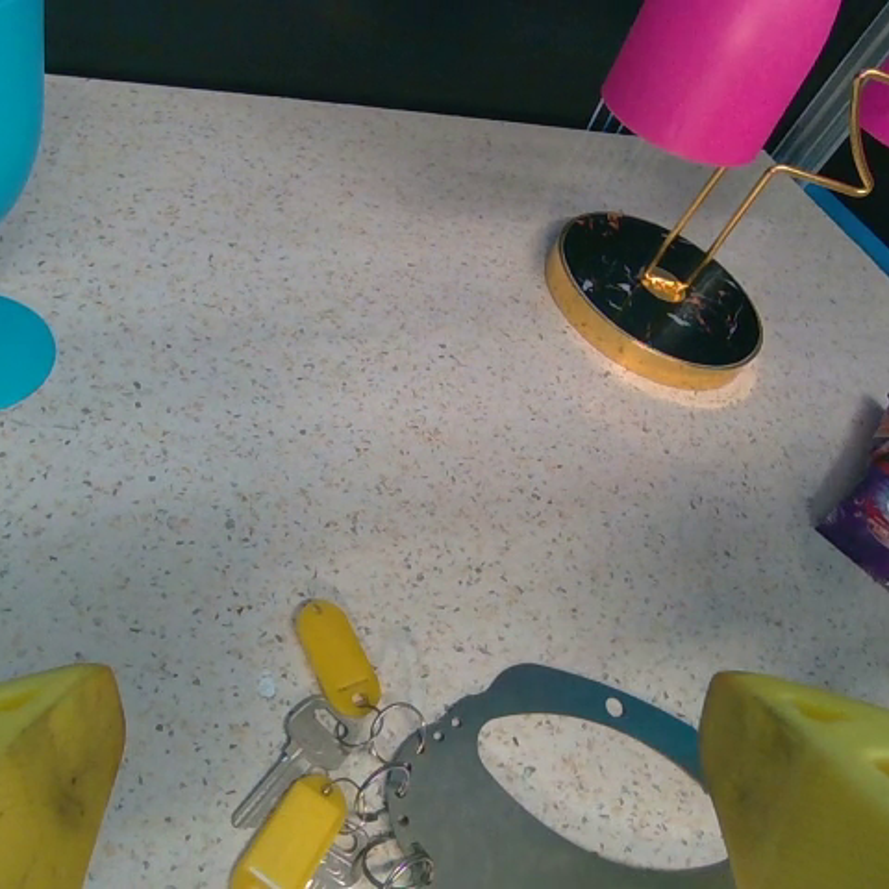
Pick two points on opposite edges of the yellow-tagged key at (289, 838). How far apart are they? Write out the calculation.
True size: about 2.2 cm
Edges: (266, 823), (321, 860)
Apparent size = sqrt((321 - 266)^2 + (860 - 823)^2) = 66 px
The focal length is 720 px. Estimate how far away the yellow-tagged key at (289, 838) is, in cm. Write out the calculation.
Depth = focal length * true size / apparent size = 720 * 2.2 / 66 = 24.0 cm
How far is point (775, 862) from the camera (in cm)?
7.6
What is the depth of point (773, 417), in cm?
47.1
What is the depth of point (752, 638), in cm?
35.4
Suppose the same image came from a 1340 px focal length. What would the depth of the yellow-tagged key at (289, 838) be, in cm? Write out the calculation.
Depth = focal length * true size / apparent size = 1340 * 2.2 / 66 = 44.7 cm
